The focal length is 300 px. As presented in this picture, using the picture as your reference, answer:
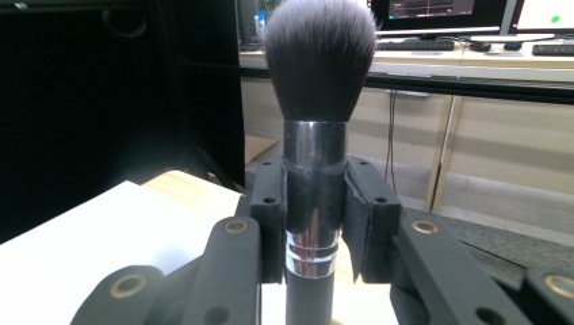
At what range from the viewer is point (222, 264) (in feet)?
0.19

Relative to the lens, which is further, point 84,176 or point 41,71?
point 84,176

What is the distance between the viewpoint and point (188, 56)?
1.38 metres

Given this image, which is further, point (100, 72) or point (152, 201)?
point (100, 72)

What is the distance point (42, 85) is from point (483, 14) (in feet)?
6.03

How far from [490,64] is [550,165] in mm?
462

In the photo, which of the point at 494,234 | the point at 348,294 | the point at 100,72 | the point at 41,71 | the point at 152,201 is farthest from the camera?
the point at 494,234

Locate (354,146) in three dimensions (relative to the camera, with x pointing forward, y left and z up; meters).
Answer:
(1.506, -0.345, 0.077)

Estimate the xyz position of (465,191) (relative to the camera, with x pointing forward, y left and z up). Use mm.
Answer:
(1442, -880, -146)

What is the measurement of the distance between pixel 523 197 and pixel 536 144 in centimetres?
33.5

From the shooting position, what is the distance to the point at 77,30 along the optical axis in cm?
109.8

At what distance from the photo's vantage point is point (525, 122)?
1098 millimetres

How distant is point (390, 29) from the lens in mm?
1574

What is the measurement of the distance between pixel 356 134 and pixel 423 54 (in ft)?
1.49

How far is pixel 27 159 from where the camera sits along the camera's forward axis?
3.245 feet

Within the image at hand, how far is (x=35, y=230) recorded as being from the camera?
47.0 centimetres

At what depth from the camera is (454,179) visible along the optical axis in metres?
1.44

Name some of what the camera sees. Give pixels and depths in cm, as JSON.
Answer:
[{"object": "brush", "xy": [314, 183], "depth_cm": 8.0}]
